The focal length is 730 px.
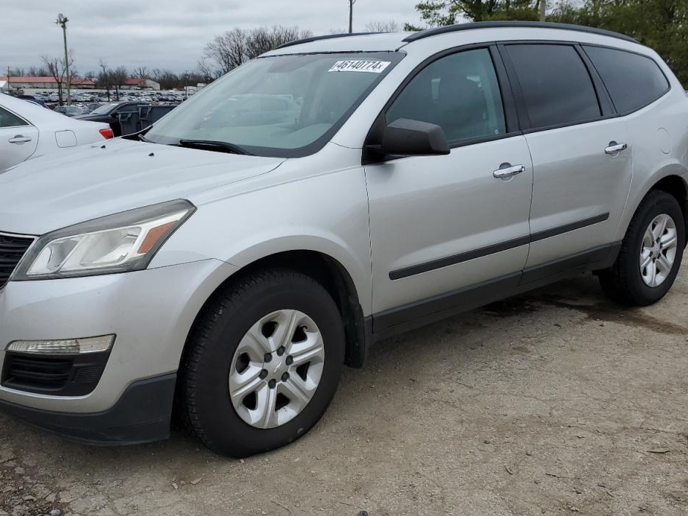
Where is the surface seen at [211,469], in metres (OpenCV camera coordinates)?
(-0.52, 0.84, 2.88)

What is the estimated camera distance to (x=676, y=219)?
195 inches

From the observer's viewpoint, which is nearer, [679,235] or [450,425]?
[450,425]

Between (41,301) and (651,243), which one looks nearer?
(41,301)

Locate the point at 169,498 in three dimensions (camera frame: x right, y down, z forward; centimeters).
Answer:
(-64, 89, 269)

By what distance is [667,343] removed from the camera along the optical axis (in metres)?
4.27

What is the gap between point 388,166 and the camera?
10.6 feet

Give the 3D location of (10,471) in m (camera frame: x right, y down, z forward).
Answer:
(-1.32, 0.84, 2.85)

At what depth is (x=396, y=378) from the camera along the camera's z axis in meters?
3.79

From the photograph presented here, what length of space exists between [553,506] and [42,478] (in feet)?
6.34

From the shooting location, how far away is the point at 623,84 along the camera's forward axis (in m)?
4.63

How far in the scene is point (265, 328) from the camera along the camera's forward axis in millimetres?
2868

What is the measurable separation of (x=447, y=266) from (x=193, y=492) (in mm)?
1570

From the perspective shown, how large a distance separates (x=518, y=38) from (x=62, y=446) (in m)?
3.12

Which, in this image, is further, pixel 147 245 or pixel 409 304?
pixel 409 304

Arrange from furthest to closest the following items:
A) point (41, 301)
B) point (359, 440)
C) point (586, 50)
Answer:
point (586, 50)
point (359, 440)
point (41, 301)

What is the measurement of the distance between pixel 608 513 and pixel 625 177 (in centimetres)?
241

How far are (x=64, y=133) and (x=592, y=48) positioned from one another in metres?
5.33

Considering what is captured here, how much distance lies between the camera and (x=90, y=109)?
3354cm

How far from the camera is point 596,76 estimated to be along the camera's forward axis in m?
4.48

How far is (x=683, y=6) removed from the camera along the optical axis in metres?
32.1

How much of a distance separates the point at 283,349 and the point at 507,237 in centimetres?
148

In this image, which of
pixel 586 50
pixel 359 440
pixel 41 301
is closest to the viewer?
pixel 41 301
